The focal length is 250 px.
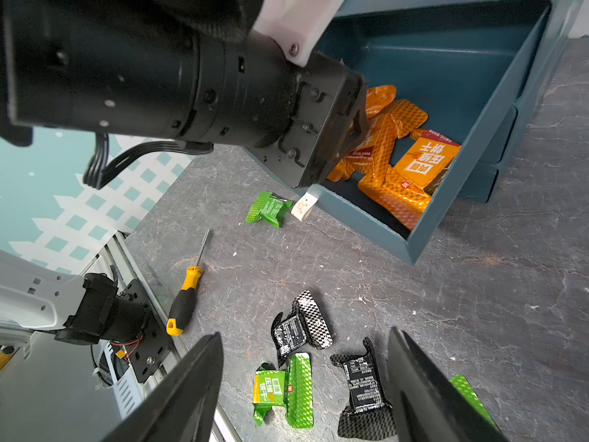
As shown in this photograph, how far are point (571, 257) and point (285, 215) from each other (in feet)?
1.205

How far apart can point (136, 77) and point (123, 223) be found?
2.368ft

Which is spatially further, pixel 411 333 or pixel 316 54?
pixel 411 333

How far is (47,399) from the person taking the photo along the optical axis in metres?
0.493

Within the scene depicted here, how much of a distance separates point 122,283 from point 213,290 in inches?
10.73

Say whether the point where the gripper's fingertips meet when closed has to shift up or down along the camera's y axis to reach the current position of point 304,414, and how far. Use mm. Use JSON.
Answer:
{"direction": "down", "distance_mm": 161}

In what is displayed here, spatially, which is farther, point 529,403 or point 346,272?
point 346,272

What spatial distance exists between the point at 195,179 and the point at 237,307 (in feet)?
1.189

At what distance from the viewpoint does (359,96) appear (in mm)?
144

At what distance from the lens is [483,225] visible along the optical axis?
303 millimetres

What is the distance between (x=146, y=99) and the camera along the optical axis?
9.2cm

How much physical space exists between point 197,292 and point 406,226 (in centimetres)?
38.8

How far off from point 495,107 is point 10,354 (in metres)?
0.992

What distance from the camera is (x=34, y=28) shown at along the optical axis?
0.221ft

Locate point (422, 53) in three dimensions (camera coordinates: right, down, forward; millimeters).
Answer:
(136, -166, 255)

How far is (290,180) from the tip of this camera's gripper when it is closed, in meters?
0.088

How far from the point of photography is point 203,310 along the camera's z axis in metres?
0.430

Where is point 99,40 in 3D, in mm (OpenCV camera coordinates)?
(-60, -52, 76)

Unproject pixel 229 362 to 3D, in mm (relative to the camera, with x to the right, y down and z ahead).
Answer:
(-94, 191, 367)

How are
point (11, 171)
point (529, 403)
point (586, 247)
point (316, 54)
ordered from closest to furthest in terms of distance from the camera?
point (316, 54)
point (529, 403)
point (586, 247)
point (11, 171)

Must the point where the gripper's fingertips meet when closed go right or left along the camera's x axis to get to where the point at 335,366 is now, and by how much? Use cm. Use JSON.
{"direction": "right", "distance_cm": 4.6}

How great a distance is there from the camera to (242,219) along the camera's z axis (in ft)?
1.615

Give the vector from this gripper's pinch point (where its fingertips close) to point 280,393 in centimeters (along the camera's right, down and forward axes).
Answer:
(-2.0, 14.2, 20.2)

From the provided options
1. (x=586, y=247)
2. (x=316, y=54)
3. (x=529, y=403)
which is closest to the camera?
(x=316, y=54)

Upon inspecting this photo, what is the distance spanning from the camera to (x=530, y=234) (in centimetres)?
27.7

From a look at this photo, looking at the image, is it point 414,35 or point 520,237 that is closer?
point 414,35

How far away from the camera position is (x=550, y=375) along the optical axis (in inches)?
8.81
